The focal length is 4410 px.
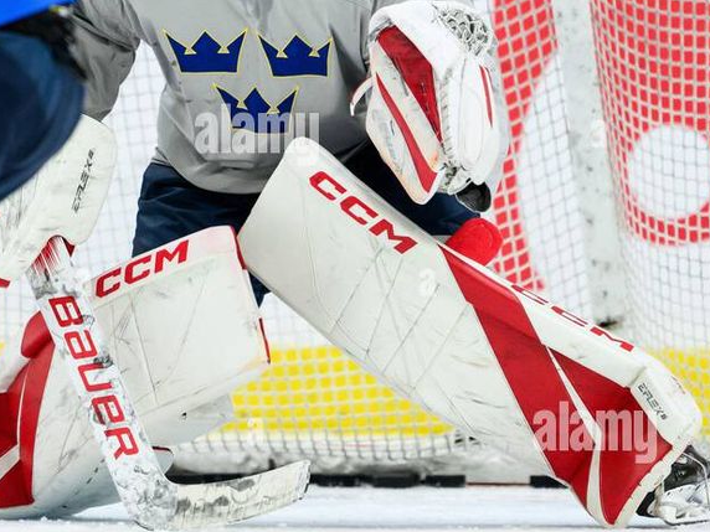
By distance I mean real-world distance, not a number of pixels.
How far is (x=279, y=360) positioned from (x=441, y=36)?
2.17 meters

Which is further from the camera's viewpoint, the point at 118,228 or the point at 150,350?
the point at 118,228

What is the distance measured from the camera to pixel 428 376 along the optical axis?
19.5ft

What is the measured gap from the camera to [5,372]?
6.00 metres

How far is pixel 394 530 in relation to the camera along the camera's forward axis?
18.8ft

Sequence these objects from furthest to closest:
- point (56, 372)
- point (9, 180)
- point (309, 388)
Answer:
point (309, 388), point (56, 372), point (9, 180)

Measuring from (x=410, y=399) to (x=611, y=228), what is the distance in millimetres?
1201

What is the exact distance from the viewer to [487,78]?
18.7 ft

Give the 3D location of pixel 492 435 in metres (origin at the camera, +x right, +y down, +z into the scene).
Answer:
(0.19, 0.23, 5.97)

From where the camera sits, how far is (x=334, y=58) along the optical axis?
237 inches

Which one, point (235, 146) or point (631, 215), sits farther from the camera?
point (631, 215)

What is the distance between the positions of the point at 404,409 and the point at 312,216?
1.89 meters

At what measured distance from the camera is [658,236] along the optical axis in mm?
7760

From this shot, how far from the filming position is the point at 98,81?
20.5 feet

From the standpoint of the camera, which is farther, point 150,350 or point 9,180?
point 150,350

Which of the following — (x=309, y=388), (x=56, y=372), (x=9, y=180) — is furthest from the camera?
(x=309, y=388)

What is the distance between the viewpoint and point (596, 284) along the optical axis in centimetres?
716

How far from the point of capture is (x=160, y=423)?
5.92 m

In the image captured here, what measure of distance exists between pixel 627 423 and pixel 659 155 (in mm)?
1949

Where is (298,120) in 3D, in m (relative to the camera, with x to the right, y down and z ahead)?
(-0.08, -0.20, 6.08)

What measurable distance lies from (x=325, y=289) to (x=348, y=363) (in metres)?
1.65

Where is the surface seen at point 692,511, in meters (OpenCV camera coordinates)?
(0.45, 0.33, 5.95)

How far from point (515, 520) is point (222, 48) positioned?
78 centimetres
